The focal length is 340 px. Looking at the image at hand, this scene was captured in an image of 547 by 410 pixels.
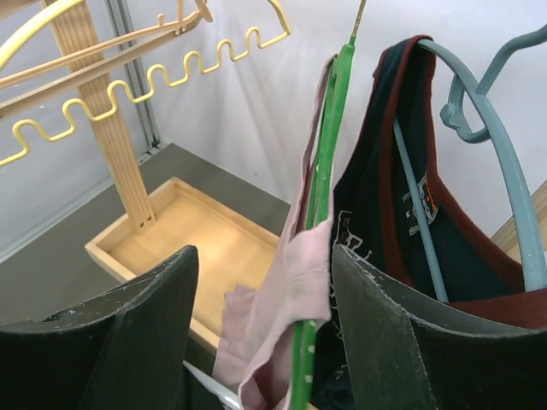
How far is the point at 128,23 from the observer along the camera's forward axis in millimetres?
700

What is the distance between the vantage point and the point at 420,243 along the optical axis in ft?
0.857

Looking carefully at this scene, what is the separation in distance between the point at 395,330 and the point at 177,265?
73 millimetres

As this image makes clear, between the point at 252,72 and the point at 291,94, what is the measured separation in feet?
0.282

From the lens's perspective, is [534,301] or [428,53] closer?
[534,301]

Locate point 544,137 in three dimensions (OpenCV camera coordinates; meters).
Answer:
(0.343, -0.088, 0.418)

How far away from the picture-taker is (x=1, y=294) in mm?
602

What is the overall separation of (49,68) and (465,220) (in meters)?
0.432

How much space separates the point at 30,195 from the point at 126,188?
286 millimetres

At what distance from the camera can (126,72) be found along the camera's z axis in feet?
2.523

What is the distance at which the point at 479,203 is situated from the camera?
0.523 metres

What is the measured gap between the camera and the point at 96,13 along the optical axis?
655 millimetres

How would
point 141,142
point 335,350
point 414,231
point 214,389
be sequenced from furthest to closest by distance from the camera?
point 141,142 > point 335,350 > point 214,389 > point 414,231

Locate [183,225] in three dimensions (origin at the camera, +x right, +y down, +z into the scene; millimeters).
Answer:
(-194, 39, 721)

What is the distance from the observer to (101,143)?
1.688 feet

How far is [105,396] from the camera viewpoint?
68 mm

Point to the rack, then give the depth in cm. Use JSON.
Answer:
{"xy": [214, 248], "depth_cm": 69.1}

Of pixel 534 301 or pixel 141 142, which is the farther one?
pixel 141 142
